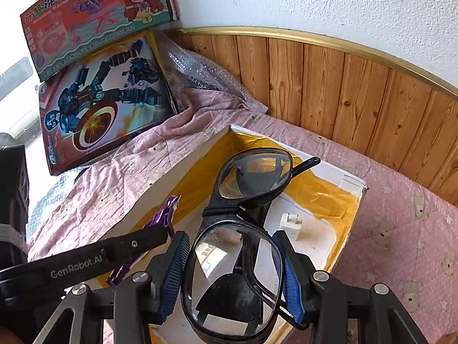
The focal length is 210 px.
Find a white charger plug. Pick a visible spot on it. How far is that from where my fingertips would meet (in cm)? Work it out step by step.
Where the fingertips would meet: at (231, 239), depth ≈ 12.9 cm
White charger plug: at (290, 224), depth ≈ 29.0 cm
Forward = object depth − fingertip depth = 29.0 − 12.9 = 16.1 cm
Right of the fingertips ≈ 8.5 cm
Down from the fingertips ≈ 2.6 cm
Distance = √(forward² + right² + down²) = √(16.1² + 8.5² + 2.6²) = 18.4 cm
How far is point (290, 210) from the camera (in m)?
0.352
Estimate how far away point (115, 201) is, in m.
0.411
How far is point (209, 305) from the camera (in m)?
0.089
